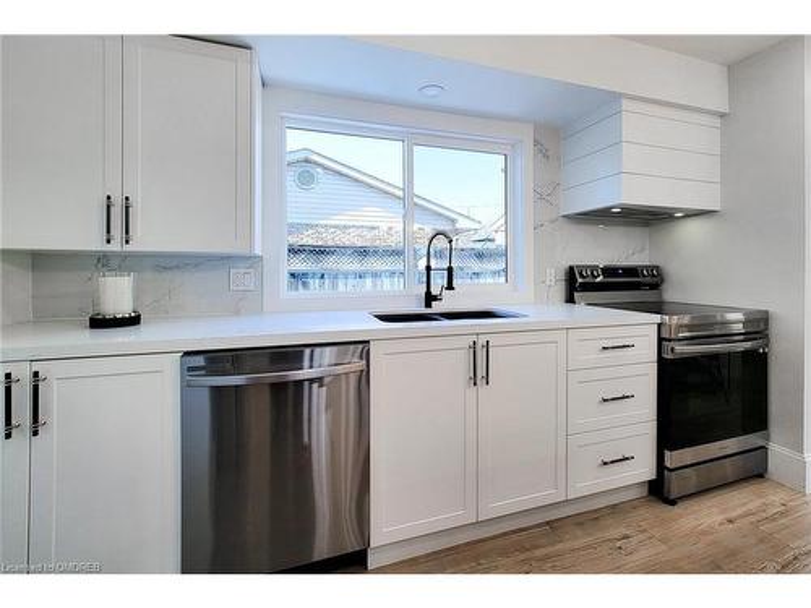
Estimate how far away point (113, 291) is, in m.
1.566
